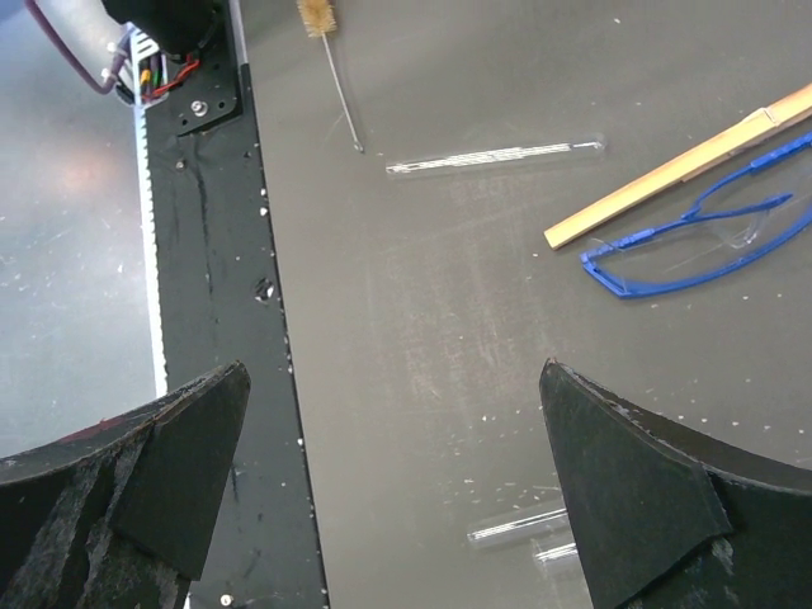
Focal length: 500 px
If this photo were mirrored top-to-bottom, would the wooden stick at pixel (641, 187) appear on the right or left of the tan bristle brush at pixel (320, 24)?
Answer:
Right
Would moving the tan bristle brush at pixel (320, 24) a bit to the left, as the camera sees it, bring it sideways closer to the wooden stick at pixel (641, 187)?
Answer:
No
